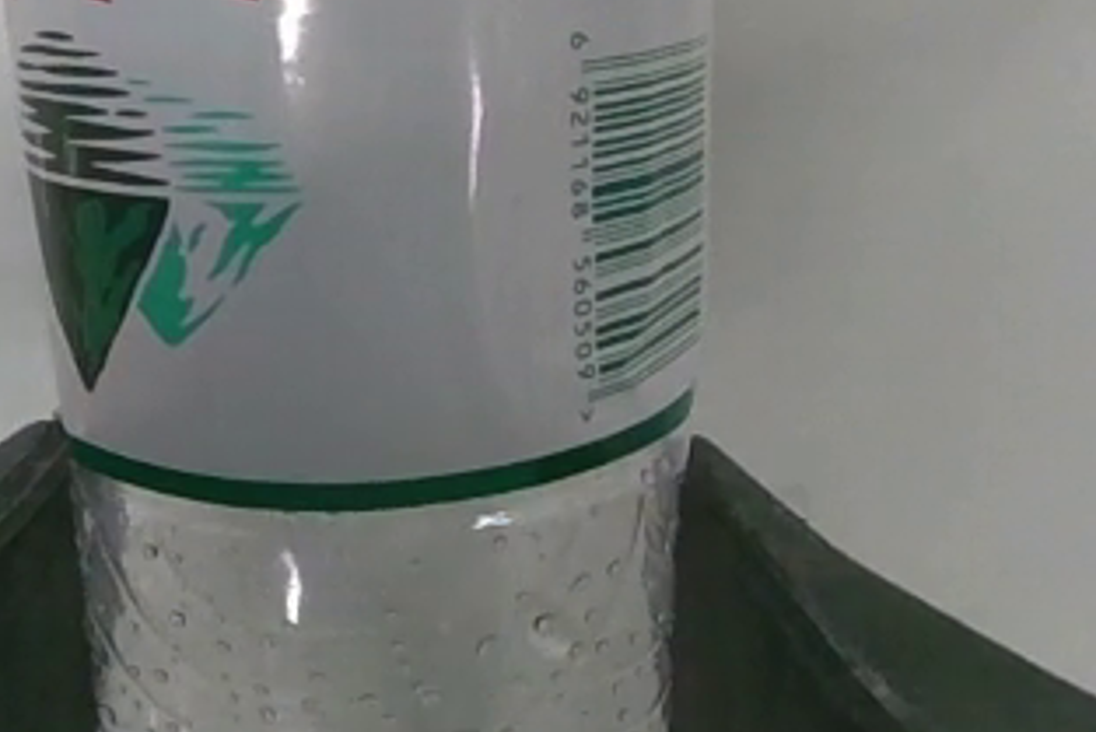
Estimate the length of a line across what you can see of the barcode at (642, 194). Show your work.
True span ≈ 2.6 cm
Endpoints: (640, 387), (645, 55)
Apparent span = √((645 − 640)² + (387 − 55)²) = 332 px
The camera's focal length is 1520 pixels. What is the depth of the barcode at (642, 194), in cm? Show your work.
Distance = focal length × true span ÷ apparent span = 1520 × 2.6 ÷ 332 = 11.9 cm
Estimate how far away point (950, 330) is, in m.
0.208
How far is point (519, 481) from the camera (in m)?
0.115
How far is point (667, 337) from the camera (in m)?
0.123
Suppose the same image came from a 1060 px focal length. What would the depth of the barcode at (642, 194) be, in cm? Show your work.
Distance = focal length × true span ÷ apparent span = 1060 × 2.6 ÷ 332 = 8.3 cm
